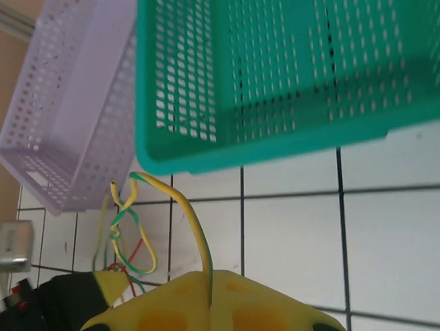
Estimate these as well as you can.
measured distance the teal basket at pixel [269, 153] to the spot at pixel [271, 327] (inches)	6.2
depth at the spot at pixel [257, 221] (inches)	13.1
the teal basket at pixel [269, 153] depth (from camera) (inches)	8.7
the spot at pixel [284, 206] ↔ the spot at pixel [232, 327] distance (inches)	10.3
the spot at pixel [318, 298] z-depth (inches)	11.3
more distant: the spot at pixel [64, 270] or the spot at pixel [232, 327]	spot at pixel [64, 270]
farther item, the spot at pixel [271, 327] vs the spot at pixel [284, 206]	spot at pixel [284, 206]
